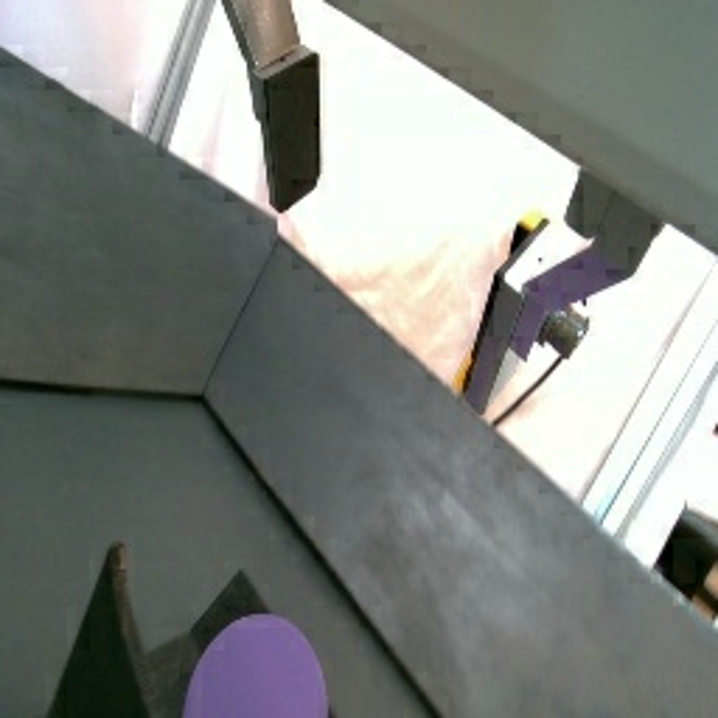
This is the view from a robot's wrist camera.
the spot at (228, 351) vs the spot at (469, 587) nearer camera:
the spot at (469, 587)
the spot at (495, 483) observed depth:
0.431 m
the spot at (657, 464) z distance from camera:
0.446 m
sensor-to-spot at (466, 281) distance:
0.566 m
